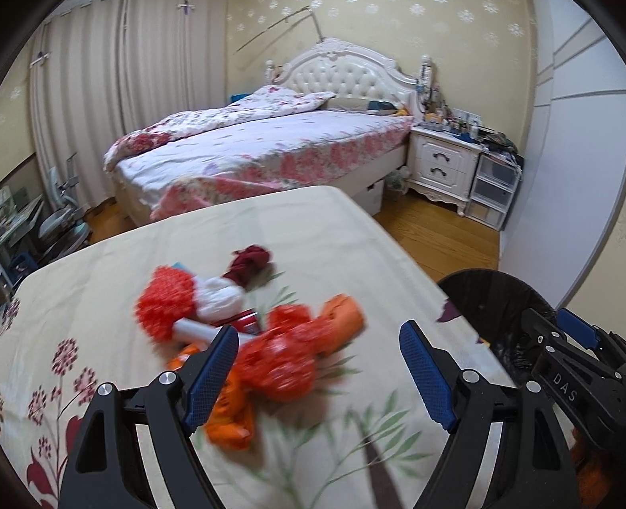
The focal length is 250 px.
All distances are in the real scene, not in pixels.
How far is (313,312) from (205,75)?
3238 mm

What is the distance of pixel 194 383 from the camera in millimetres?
68

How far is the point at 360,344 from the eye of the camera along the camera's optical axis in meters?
0.188

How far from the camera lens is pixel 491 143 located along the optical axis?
3.999 feet

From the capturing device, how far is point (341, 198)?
0.384 m

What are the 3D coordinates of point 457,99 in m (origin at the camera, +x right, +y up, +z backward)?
(1.165, 1.281, -1.437)

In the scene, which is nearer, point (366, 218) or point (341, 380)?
point (341, 380)

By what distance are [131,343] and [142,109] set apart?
283.3cm

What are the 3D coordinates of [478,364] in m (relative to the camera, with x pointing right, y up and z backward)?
(0.142, -0.093, -0.159)

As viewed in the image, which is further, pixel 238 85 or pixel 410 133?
pixel 238 85

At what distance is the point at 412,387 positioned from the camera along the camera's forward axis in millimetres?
153

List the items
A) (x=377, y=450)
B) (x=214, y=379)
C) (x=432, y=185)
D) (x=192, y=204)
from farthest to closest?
1. (x=432, y=185)
2. (x=192, y=204)
3. (x=377, y=450)
4. (x=214, y=379)

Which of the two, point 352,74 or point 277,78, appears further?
point 277,78

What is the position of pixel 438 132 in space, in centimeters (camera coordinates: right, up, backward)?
(89.1, 89.1, -143.9)

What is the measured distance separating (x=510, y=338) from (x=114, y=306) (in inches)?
23.80

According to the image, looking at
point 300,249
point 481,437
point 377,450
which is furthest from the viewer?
point 300,249

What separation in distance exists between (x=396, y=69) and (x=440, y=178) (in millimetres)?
1054

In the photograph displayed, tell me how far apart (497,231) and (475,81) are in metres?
1.238

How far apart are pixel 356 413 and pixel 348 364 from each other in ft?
0.135

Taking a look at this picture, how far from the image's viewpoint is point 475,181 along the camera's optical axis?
1.413m

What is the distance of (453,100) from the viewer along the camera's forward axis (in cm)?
146.3

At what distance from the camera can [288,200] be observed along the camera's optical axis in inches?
15.17

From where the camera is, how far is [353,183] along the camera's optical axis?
1.187m
